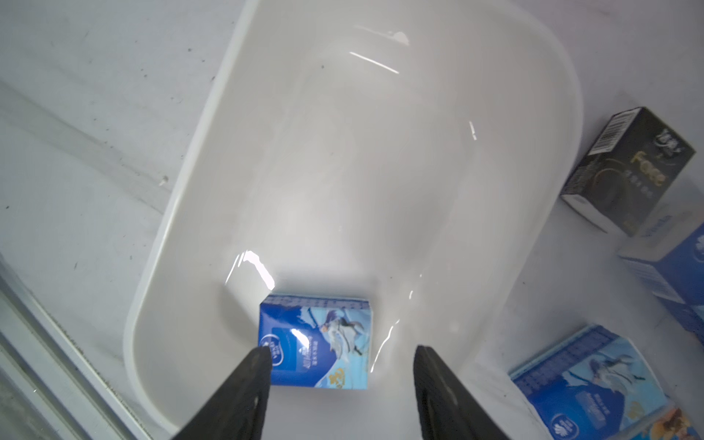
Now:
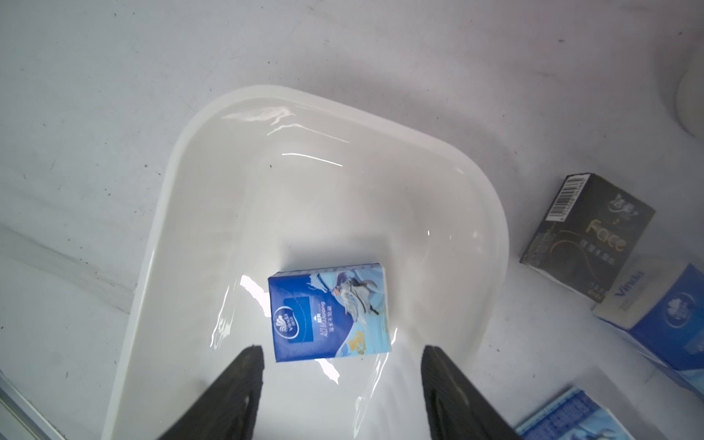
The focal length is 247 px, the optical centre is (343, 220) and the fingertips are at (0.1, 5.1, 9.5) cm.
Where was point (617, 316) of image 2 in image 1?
[643, 252]
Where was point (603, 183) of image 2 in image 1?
[652, 118]
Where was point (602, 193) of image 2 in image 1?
[650, 127]
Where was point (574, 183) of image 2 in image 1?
[623, 118]
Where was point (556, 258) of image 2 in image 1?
[599, 186]
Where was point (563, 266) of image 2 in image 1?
[603, 195]
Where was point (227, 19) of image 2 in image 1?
out of view
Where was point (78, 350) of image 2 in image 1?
[91, 241]
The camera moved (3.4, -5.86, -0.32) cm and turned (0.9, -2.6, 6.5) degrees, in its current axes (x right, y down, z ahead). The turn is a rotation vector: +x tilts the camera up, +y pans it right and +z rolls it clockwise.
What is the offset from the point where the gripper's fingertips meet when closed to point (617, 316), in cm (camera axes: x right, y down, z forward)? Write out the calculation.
In image 1: (643, 252)
Lens distortion: small
Corrected for the turn = (643, 252) rotated by (-0.9, 2.6, -6.5) degrees = (675, 221)
Shift in y = 221 - 316 = -95 px
Pixels from centre = 221 - 220 = 1 px
Depth = (focal length * move down - pixels from centre * move ahead) / shift = (247 * (-5.86) - 1 * (-0.32)) / (-95) = (-1447.42 - (-0.32)) / (-95) = -1447.1 / (-95) = 15.2 cm
Right of the camera: about 17.0 cm
Down from the camera: about 5.6 cm
Offset = (right, down, depth) - fingertips = (17.0, 5.6, 15.2) - (0.1, 5.1, 9.5) = (16.9, 0.5, 5.7) cm
Between the fingers? no
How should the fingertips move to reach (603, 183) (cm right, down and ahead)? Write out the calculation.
In image 1: (652, 118)
Lens distortion: small
Corrected for the turn = (652, 118) rotated by (-0.9, 2.6, -6.5) degrees = (665, 80)
Shift in y = 80 - 183 = -103 px
Pixels from centre = 80 - 220 = -140 px
Depth = (focal length * move down - pixels from centre * move ahead) / shift = (247 * (-5.86) - (-140) * (-0.32)) / (-103) = (-1447.42 - 44.8) / (-103) = -1492.22 / (-103) = 14.5 cm
Right of the camera: about 15.4 cm
Down from the camera: about -2.0 cm
Offset = (right, down, depth) - fingertips = (15.4, -2.0, 14.5) - (0.1, 5.1, 9.5) = (15.3, -7.1, 5.0) cm
Between the fingers? no
